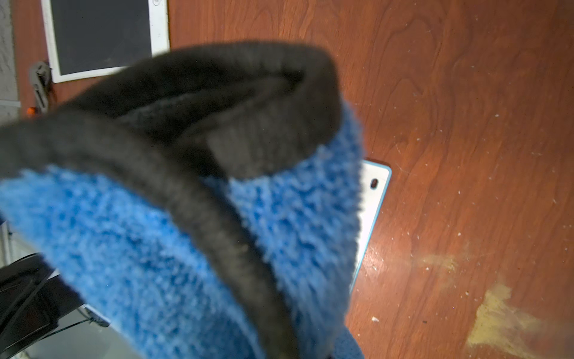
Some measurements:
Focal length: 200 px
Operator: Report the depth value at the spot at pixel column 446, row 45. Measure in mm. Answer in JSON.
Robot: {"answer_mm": 168}
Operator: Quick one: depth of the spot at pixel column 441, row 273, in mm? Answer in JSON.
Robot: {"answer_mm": 191}
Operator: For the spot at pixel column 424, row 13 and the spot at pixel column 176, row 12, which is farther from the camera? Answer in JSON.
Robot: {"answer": "spot at pixel column 176, row 12"}
